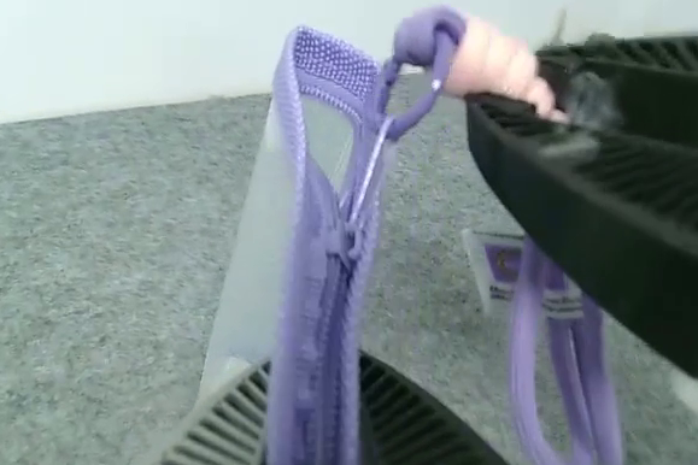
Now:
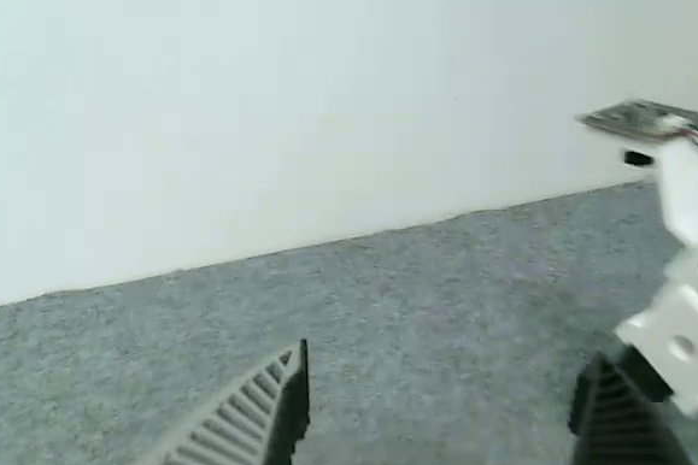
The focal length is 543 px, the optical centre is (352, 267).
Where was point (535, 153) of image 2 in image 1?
[398, 17]
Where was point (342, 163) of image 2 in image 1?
[148, 0]
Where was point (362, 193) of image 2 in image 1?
[178, 45]
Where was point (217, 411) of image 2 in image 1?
on the gripper
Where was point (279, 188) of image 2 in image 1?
[53, 27]
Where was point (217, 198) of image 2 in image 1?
out of view
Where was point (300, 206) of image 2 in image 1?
[89, 56]
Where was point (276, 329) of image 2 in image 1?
[51, 230]
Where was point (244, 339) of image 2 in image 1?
[2, 242]
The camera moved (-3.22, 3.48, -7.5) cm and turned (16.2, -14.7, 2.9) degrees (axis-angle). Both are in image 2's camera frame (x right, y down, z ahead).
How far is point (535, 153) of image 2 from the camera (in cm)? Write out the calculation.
Same point in image 1: (398, 17)
Lens distortion: small
Without the rotation = (398, 17) rotated by (-16.2, 14.7, -2.9) degrees = (526, 173)
Parallax in y = 173 - 153 = 20 px
Pixels from centre = 173 - 267 = -94 px
Depth = (focal length * move down - pixels from centre * move ahead) / parallax = (543 * 3.48 - (-94) * (-7.5)) / 20 = (1889.64 - 705) / 20 = 1184.64 / 20 = 59.2 cm
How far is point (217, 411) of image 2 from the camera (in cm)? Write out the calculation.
Same point in image 1: it moves with the camera, so can't triangulate
Estimated depth ≈ 10.1 cm
